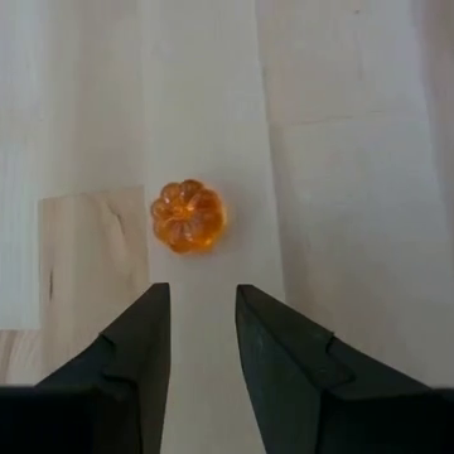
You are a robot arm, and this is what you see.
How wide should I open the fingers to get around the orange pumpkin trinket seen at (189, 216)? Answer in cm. around 2.3 centimetres
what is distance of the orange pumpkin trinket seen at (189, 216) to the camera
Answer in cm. around 12.8 centimetres
